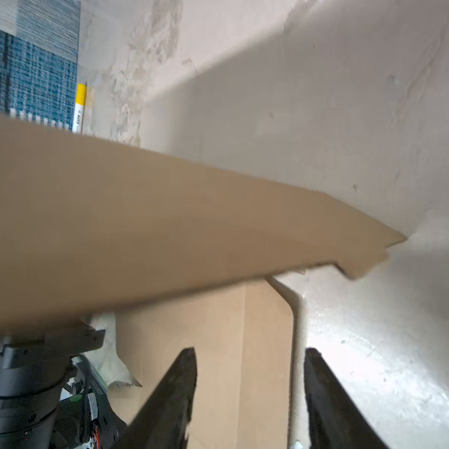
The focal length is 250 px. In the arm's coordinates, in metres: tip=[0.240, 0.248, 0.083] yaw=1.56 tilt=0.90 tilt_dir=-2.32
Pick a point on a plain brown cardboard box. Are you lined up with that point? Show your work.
Plain brown cardboard box: at (234, 321)
Where the gripper would land, going straight down: (333, 325)
Gap right in the image ≈ -0.083 m
Gap up in the image ≈ -0.013 m
Image right, in the arm's axes = (cos(yaw), sin(yaw)) = (cos(1.56), sin(1.56)) = (0.011, 1.000)
Image up, in the arm's axes = (-sin(yaw), cos(yaw)) = (-1.000, 0.011)
Move = gap right × image right + gap up × image up = -0.083 × (0.011, 1.000) + (-0.013) × (-1.000, 0.011) = (0.012, -0.083) m
Goal = tip + move = (0.240, 0.248) + (0.012, -0.083) = (0.252, 0.165) m
Length of the move = √(0.012² + (-0.083)²) = 0.084 m
Lined up (within 0.02 m)? 0.084 ≥ 0.02, so no
